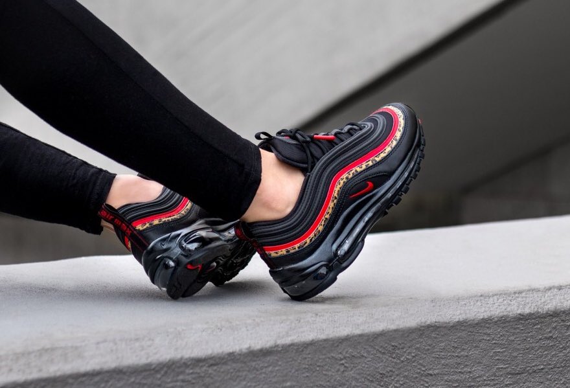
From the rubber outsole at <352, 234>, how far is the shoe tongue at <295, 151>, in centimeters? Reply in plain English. Straight line: 13.1 centimetres.
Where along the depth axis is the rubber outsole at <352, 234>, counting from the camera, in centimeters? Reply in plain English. About 115.7 centimetres from the camera.
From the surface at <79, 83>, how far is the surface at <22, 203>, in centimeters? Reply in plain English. roughly 25.0 centimetres
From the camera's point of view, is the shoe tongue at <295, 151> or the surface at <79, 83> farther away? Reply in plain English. The shoe tongue at <295, 151>, I'd say.
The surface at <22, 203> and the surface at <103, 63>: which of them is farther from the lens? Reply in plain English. The surface at <22, 203> is further.
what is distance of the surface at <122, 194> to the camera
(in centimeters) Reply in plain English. About 121.0 centimetres from the camera.
